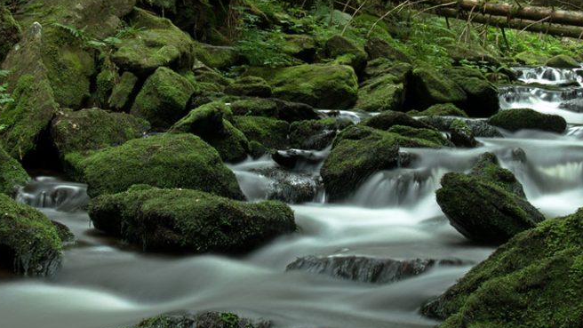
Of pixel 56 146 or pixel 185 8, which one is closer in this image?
pixel 56 146

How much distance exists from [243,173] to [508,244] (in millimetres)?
4153

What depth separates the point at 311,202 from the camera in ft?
24.2

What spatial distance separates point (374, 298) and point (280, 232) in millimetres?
1510

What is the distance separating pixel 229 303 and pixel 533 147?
582cm

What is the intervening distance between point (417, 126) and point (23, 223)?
18.8 feet

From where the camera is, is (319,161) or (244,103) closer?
(319,161)

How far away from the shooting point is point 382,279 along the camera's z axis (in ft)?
15.6

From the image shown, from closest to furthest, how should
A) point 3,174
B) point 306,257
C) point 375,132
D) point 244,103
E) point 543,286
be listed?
point 543,286 < point 306,257 < point 3,174 < point 375,132 < point 244,103

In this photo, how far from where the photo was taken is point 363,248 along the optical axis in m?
5.64

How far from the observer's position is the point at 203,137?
8289mm

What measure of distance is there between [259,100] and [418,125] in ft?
7.36

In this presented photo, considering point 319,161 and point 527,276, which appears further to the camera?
point 319,161

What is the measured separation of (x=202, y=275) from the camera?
16.5ft

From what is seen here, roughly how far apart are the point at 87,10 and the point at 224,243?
5.77 metres

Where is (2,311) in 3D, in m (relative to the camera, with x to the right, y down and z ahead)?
(-1.74, 0.88, 4.29)

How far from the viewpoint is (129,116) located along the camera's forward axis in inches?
335

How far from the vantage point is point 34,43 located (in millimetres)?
8445

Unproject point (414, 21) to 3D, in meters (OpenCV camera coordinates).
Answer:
(3.10, -3.58, 17.38)

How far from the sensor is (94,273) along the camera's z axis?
197 inches

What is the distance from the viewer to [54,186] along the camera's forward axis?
7018 mm

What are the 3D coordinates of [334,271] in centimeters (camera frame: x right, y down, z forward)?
(31, 76, 499)

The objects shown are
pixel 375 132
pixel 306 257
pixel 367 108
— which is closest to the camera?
pixel 306 257
